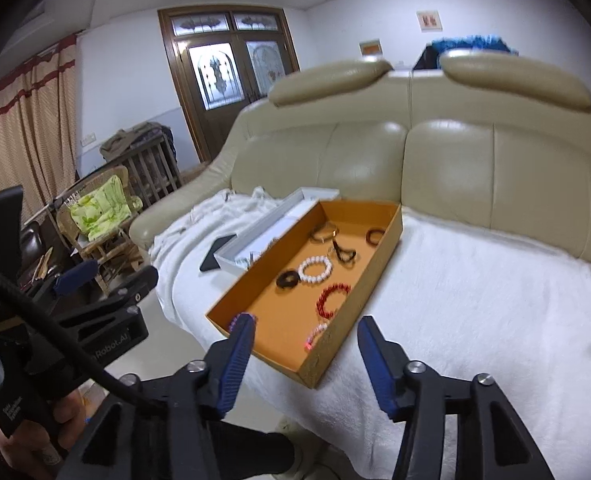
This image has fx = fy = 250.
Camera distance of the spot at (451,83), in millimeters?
497 mm
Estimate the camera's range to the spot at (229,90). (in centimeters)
284.3 cm
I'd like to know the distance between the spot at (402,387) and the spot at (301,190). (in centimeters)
68.2 cm
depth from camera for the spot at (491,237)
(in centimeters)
39.7 cm
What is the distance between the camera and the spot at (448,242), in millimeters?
422 mm
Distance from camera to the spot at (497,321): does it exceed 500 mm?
nope
